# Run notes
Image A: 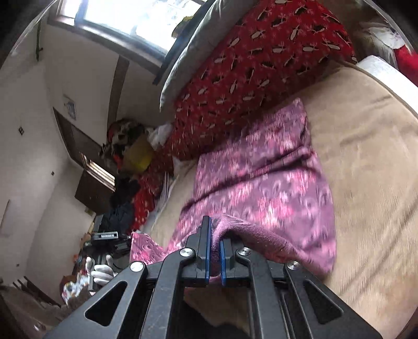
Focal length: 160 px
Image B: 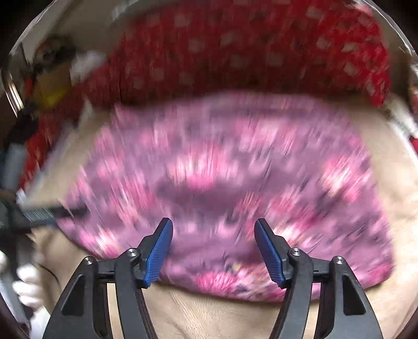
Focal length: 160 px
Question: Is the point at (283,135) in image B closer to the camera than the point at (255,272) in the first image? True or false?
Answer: False

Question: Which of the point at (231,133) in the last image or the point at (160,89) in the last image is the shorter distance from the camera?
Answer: The point at (231,133) in the last image

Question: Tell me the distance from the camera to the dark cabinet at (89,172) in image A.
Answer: 351 cm

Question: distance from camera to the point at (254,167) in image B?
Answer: 16 cm

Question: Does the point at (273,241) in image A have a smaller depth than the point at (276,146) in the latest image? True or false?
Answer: True

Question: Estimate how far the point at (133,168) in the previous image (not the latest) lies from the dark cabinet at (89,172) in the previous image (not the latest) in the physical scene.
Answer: 343 cm

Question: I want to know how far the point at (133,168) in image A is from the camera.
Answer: 134 cm

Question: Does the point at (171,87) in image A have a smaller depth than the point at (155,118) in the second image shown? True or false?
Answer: False

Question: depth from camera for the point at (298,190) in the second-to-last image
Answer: 21 cm

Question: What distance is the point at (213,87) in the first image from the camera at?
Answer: 54 cm

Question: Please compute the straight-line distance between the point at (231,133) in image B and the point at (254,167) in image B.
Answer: 6 cm

